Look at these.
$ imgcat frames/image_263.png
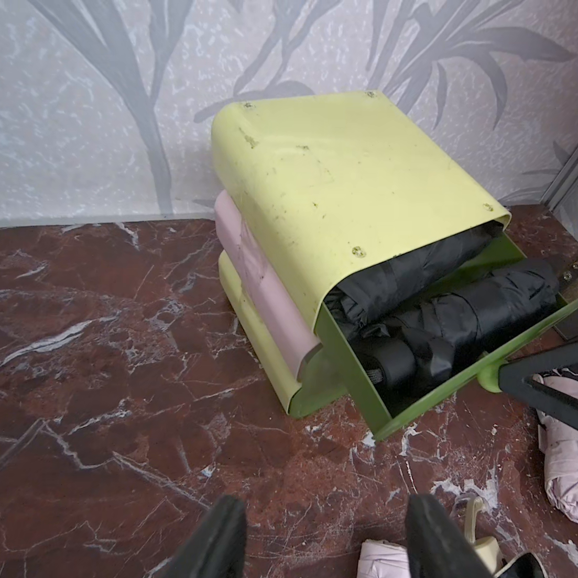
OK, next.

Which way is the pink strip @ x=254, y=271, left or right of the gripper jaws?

left

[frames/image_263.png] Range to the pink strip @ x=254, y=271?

roughly 12.7 inches

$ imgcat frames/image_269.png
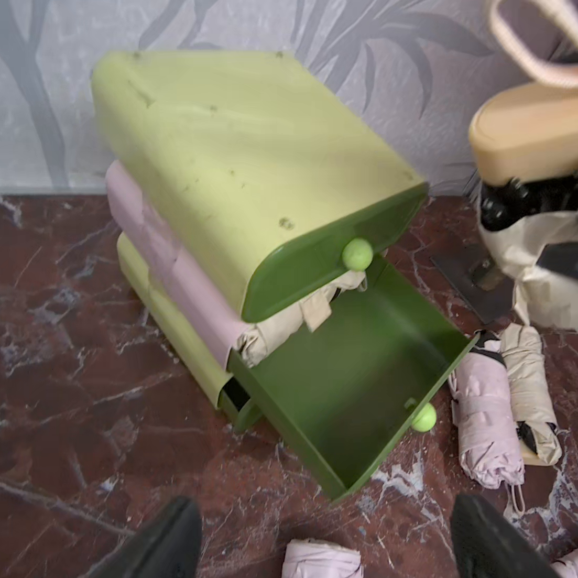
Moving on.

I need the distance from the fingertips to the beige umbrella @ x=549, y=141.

roughly 5.3 inches

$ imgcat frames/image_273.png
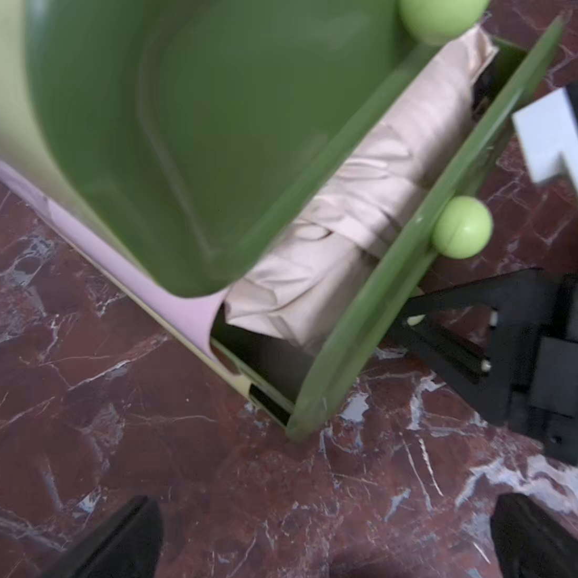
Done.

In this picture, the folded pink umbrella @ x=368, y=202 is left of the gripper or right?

right

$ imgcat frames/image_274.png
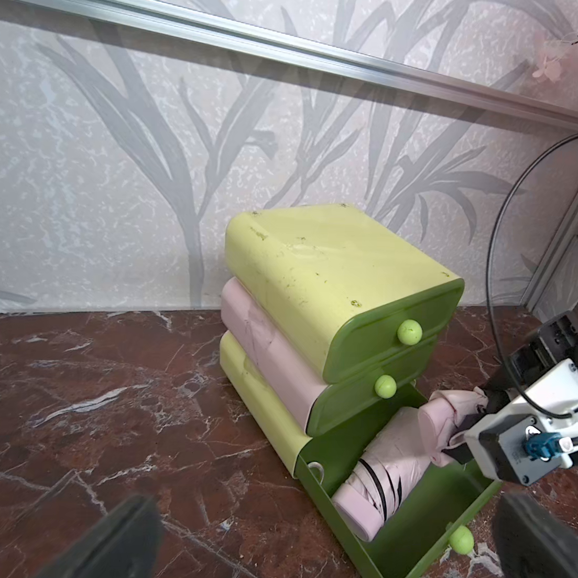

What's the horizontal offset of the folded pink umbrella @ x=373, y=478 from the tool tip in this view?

2.0 inches to the right

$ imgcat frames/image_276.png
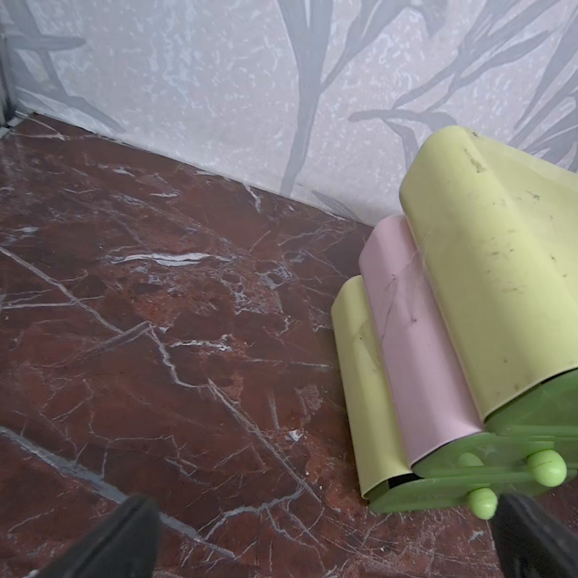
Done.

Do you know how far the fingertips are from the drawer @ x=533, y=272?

roughly 6.0 inches

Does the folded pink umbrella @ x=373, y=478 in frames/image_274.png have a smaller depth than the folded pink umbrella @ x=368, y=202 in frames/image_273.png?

no

